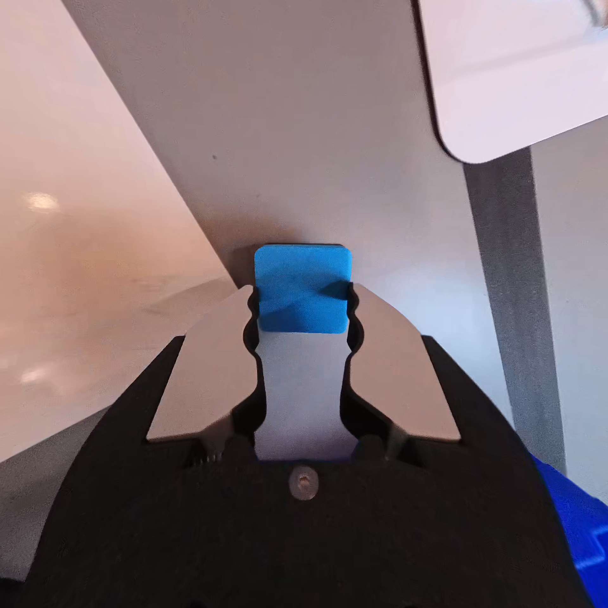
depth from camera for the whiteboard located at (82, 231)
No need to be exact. Estimated at 146 mm.
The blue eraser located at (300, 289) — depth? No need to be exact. It's 135 mm away.
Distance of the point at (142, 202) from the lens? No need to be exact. 146 mm from the camera.
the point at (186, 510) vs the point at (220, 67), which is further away The point at (220, 67) is more distant.
